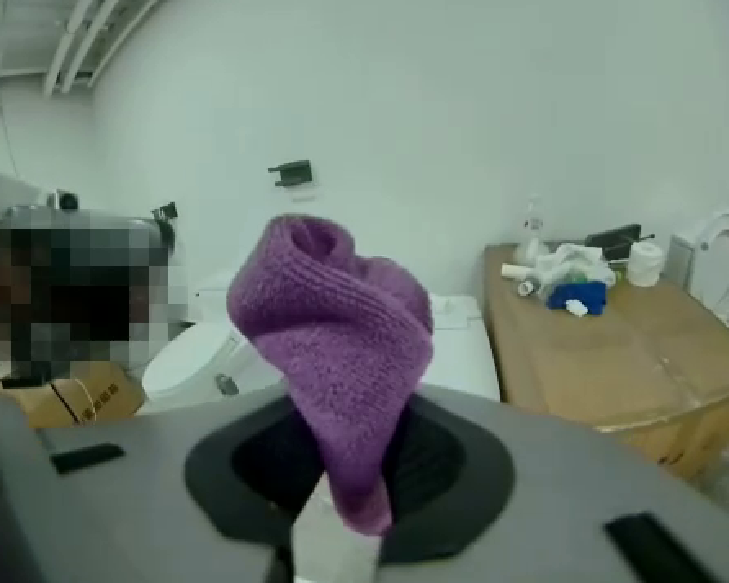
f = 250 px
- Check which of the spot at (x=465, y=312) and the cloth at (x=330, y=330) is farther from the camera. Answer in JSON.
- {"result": "spot at (x=465, y=312)"}
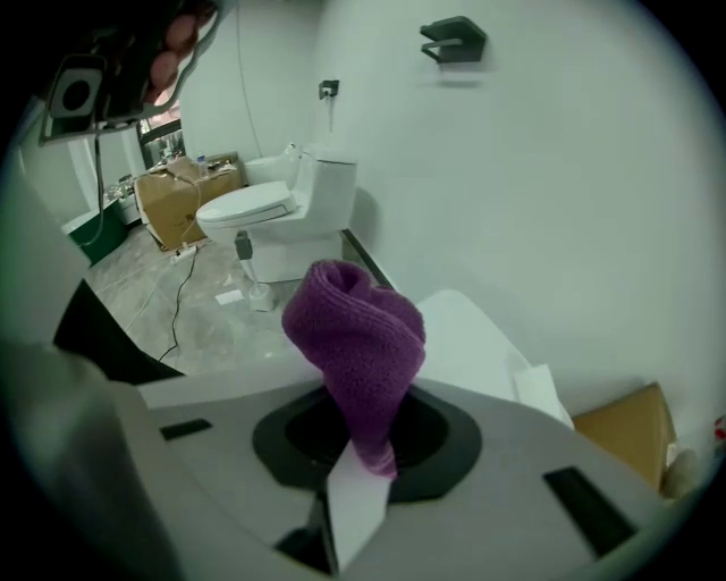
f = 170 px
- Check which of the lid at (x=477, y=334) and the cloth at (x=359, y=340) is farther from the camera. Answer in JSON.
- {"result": "lid"}
